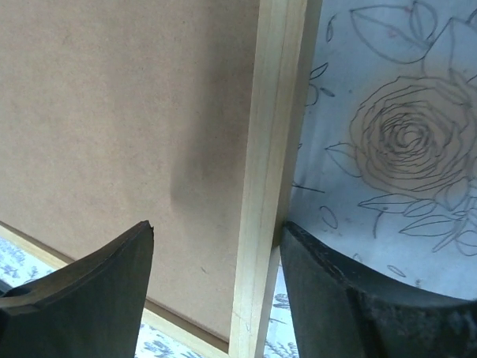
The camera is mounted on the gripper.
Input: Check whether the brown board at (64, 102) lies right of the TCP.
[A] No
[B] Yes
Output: [A]
